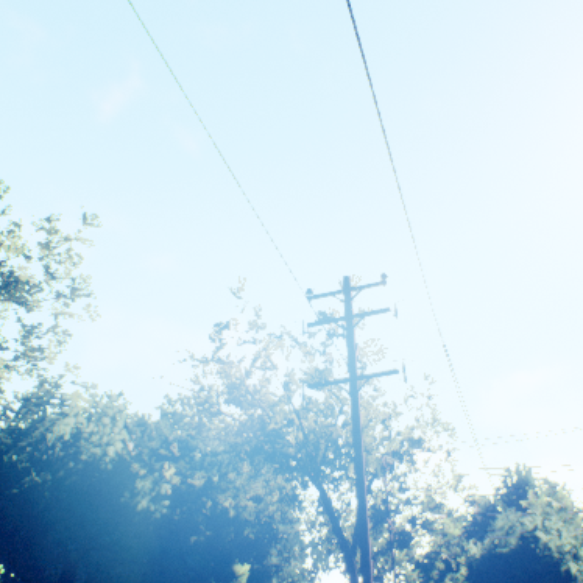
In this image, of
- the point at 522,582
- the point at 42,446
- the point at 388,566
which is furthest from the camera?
the point at 42,446

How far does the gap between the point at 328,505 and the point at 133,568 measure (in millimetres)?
31041

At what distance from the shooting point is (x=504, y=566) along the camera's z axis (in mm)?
53483

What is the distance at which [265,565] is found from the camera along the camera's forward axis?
6316 cm

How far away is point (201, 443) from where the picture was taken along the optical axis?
5879 centimetres

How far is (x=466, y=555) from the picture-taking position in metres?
58.4

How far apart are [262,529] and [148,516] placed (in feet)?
52.3

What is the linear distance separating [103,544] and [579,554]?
182 feet

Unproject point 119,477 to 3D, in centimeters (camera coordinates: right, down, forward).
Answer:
(-1811, 2025, 5296)

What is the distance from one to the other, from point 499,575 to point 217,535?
33.8 m

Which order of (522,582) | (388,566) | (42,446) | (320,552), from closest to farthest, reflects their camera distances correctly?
(388,566) < (522,582) < (42,446) < (320,552)

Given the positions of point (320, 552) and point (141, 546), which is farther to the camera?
point (320, 552)

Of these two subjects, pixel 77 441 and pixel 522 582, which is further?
pixel 77 441

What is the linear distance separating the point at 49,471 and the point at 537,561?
54622mm

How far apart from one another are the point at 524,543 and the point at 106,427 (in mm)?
50893

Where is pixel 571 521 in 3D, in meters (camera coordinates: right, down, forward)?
(40.46, 33.61, 66.22)

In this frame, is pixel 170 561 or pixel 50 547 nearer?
pixel 50 547

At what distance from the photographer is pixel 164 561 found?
51.2 metres

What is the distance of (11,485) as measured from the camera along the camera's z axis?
5508cm

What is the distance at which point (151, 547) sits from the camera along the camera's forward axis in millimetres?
50791

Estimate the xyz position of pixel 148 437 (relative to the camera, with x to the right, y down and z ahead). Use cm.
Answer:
(-1938, 2067, 6880)

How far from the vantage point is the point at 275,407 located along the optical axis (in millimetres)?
40274

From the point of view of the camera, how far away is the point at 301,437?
126 feet
